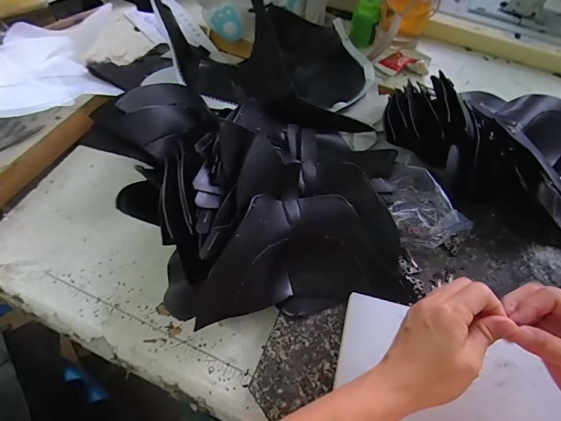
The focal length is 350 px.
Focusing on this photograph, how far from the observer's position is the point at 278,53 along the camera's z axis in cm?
43.2

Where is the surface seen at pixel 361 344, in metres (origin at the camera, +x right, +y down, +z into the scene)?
(0.083, 0.137, 0.354)

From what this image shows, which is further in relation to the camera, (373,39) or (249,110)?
(373,39)

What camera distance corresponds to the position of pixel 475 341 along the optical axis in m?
0.250

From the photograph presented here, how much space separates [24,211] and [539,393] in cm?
64.4

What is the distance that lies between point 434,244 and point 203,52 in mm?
512

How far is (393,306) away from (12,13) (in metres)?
0.783

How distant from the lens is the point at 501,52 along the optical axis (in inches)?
26.95

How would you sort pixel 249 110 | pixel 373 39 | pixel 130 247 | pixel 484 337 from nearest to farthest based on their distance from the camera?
pixel 484 337 → pixel 249 110 → pixel 130 247 → pixel 373 39

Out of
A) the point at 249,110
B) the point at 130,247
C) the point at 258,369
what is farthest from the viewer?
the point at 130,247

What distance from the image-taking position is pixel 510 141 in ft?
1.421

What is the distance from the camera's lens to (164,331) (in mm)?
407

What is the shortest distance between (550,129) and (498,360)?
0.392 meters

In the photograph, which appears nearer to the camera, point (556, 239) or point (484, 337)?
point (484, 337)

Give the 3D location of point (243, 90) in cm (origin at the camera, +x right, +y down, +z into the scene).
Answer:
(-5.9, -19.7, 58.0)

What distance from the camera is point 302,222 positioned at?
39.8 cm

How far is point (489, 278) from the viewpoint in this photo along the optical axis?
1.356 feet

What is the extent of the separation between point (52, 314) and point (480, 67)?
784 millimetres

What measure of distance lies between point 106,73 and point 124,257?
0.974 feet

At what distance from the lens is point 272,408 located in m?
0.349

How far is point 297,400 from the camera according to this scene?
352 millimetres

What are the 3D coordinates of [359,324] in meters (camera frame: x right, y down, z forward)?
(0.084, 0.120, 0.366)

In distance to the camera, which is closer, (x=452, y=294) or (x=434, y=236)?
(x=452, y=294)
